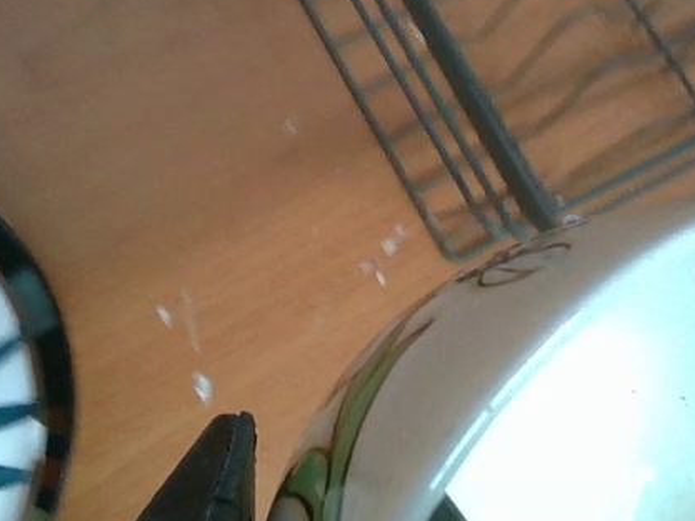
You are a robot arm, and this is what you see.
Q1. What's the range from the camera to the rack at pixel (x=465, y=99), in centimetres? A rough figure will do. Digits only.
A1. 22

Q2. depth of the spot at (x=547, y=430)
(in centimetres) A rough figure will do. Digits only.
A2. 12

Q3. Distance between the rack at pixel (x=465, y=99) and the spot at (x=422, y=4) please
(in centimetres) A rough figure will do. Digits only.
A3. 4

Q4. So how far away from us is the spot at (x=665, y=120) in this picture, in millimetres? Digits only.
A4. 379

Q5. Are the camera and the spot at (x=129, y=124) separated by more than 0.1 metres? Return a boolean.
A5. True

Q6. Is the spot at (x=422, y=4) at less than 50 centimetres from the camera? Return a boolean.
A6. True

